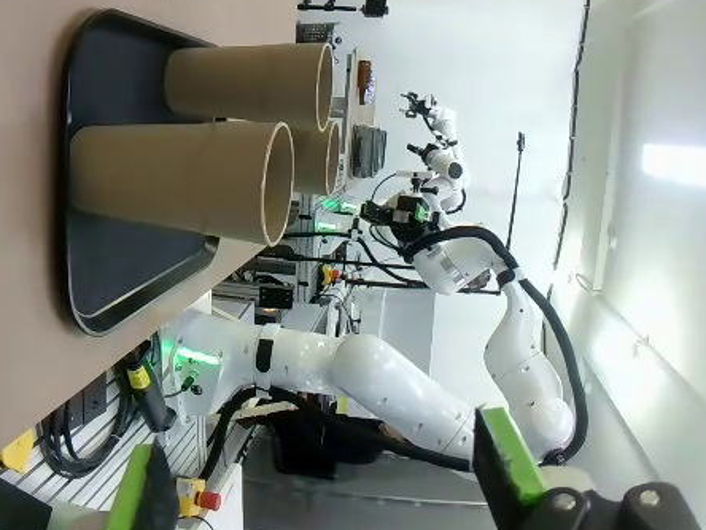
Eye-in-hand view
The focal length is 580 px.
In this photo, the way the tray at pixel 118,263 must go, left or right, to reach the cup at pixel 315,150 is right.
To bring the gripped matte khaki-tan tapered tumbler at pixel 217,179 to the horizontal middle of the image, push it to the right.
Sliding the tray at pixel 118,263 over to the cup at pixel 315,150 would move it in the image in this vertical direction: up.
Sliding the gripped matte khaki-tan tapered tumbler at pixel 217,179 over to the tray at pixel 118,263 would move it in the image in this vertical direction: down.
Pushing the cup at pixel 315,150 to the gripped matte khaki-tan tapered tumbler at pixel 217,179 moves it, in depth from the camera, closer
